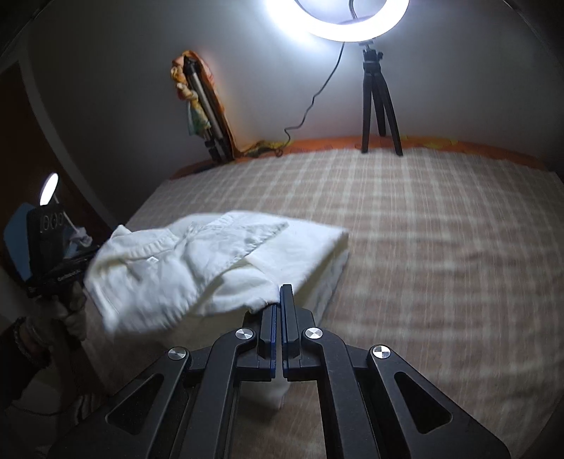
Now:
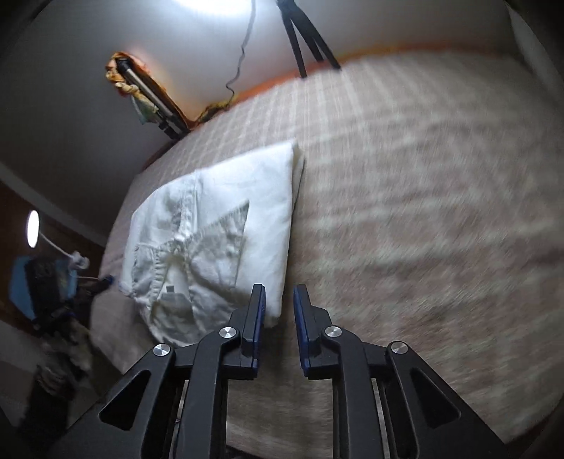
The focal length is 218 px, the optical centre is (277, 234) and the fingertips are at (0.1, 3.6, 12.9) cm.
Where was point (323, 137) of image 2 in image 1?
[372, 234]
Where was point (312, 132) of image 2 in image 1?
[362, 224]
